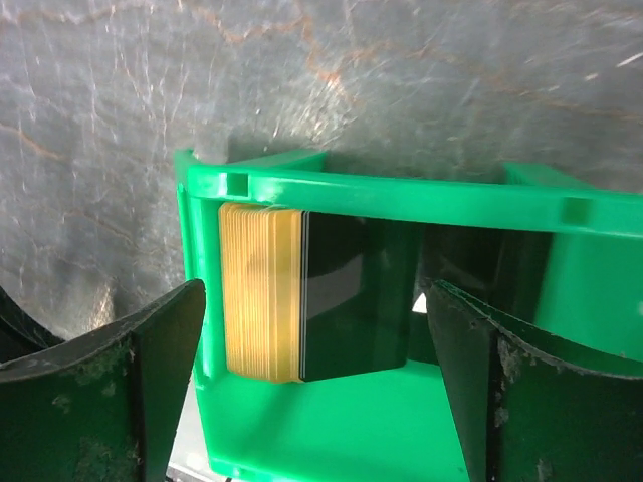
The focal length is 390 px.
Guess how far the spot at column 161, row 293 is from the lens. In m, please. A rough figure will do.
0.24 m

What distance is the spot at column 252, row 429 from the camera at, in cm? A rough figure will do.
16 cm

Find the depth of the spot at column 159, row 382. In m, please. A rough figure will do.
0.11 m

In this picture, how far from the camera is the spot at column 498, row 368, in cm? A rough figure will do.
9 cm

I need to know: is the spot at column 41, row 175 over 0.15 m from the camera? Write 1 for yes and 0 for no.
1

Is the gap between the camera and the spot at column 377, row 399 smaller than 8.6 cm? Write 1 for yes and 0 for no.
0

